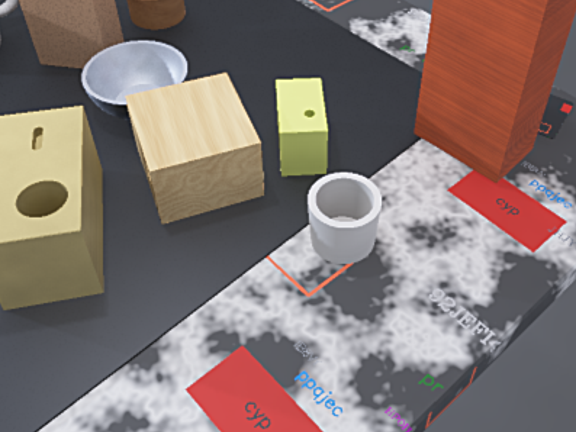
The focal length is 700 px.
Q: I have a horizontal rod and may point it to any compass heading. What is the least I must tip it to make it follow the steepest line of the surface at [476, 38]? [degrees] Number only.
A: 90
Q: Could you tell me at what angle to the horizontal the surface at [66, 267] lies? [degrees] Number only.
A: 90
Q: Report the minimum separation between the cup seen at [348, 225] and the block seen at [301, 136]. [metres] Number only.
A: 0.04
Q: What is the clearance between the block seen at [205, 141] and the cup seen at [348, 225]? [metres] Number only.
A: 0.04
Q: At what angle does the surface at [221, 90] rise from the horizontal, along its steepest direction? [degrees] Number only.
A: 0
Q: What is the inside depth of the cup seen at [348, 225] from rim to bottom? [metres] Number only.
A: 0.04
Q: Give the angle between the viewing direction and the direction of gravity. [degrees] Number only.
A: 40
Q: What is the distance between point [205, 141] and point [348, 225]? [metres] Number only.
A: 0.12
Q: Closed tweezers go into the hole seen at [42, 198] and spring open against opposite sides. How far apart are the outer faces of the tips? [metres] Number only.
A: 0.03
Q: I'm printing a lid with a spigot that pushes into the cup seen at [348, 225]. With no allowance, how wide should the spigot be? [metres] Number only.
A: 0.04
